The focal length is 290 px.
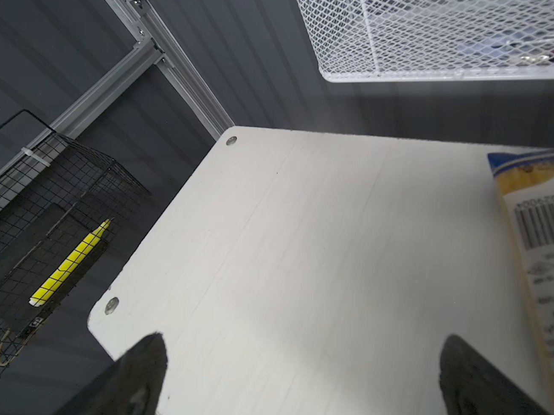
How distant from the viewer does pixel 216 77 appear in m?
0.588

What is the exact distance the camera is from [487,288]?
12.0 centimetres

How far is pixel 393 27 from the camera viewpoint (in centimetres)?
18.3

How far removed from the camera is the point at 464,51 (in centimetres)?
17.4

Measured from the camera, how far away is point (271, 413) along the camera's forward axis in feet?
0.454

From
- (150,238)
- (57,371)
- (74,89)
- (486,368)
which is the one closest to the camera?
(486,368)

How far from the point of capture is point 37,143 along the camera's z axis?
46.9cm

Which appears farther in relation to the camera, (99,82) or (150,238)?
(99,82)

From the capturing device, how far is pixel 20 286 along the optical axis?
1.342 feet

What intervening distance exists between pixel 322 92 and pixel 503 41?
1.009 ft

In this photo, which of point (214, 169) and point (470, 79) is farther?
point (214, 169)

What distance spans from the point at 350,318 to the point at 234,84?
526 mm

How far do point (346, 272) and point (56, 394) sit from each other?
68.3 centimetres

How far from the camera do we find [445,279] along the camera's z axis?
0.130 metres

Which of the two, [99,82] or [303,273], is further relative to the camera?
[99,82]

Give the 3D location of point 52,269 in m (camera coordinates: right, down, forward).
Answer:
(-0.295, 0.075, 0.414)

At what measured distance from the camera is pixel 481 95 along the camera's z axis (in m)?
0.314

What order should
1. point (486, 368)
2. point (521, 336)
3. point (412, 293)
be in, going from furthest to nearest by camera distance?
point (412, 293), point (521, 336), point (486, 368)

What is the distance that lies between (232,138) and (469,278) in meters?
0.226

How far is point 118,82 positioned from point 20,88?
0.429 ft

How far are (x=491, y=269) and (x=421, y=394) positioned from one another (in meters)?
0.059

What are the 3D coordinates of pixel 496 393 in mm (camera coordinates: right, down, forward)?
(52, 41, 66)

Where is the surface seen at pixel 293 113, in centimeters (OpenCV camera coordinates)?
(3.5, -17.3, 54.4)
